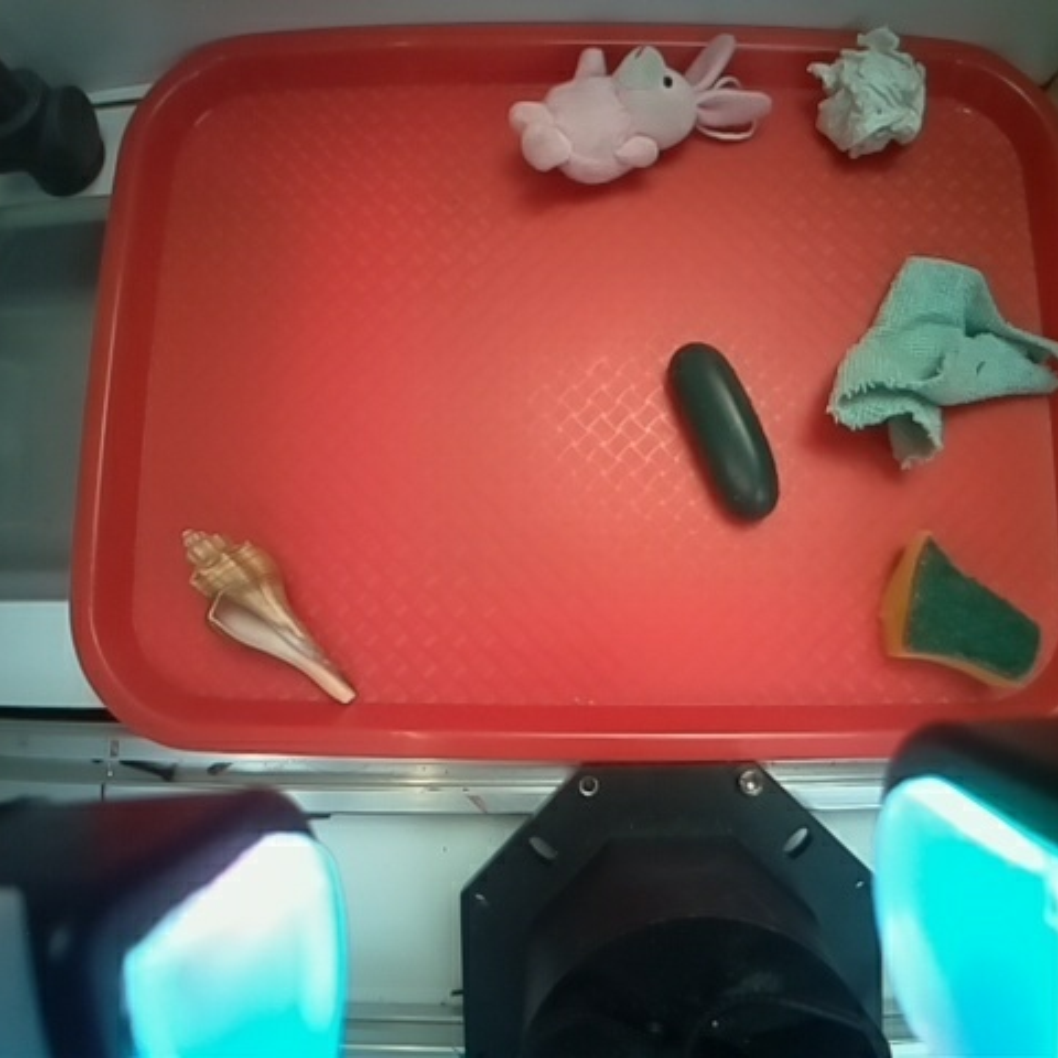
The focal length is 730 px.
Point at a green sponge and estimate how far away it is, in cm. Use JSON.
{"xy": [966, 611], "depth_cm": 26.9}
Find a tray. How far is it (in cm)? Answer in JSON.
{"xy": [382, 331], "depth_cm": 30.5}
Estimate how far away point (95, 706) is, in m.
0.30
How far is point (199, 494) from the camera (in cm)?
30.1
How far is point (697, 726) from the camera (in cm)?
28.0
